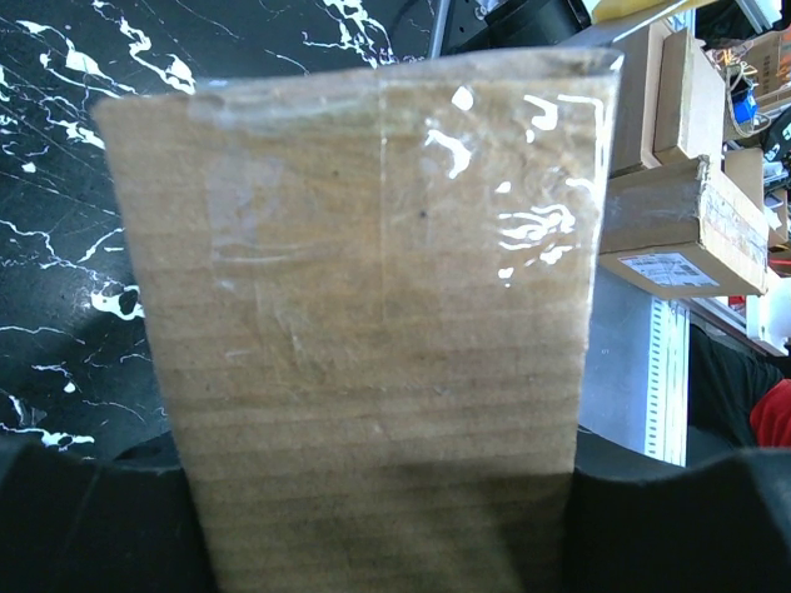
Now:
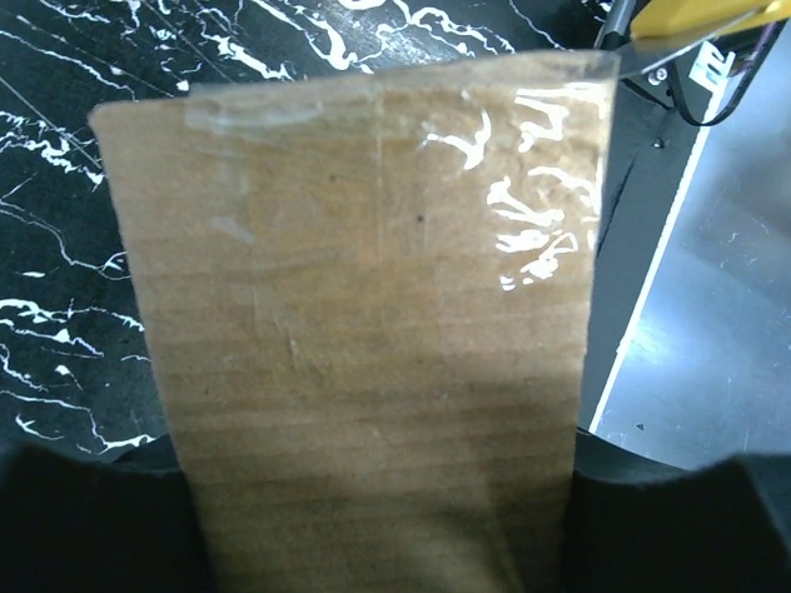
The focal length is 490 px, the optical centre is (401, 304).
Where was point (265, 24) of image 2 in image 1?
hidden
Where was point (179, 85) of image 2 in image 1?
[25, 167]
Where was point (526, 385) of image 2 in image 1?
moved
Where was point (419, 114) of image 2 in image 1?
moved
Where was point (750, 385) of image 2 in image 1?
[583, 387]
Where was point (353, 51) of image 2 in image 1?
hidden
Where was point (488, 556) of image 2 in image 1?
moved
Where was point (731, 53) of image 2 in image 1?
hidden
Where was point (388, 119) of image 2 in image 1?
moved
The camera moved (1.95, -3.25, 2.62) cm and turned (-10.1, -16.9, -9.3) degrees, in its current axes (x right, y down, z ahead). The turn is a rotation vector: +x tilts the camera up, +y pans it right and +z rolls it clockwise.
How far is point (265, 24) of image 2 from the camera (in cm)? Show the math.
In image 1: hidden, so can't triangulate
Depth by eye ≈ 30.8 cm
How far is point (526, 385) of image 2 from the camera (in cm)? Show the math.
In image 1: it moved, so can't triangulate
Depth by eye ≈ 6.9 cm
